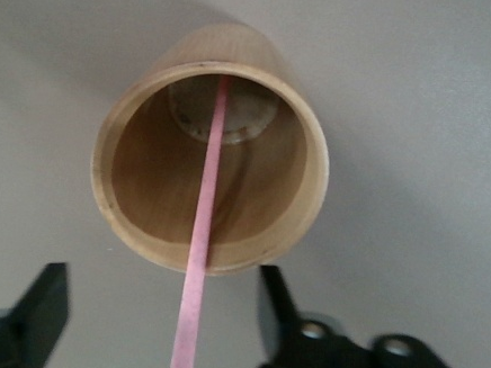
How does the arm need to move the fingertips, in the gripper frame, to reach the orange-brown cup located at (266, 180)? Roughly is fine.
4 cm to the right, 3 cm up and 4 cm forward.
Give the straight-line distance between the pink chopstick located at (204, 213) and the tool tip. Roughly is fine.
3 cm.
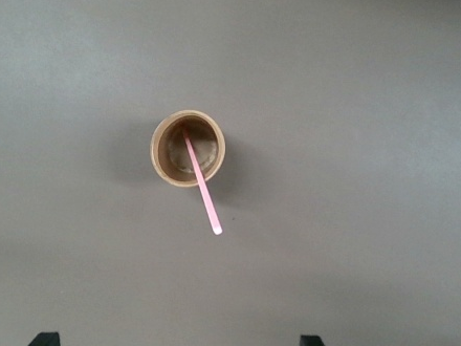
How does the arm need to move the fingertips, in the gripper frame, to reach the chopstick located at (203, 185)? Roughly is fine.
1 cm to the right, 4 cm up and 27 cm forward.
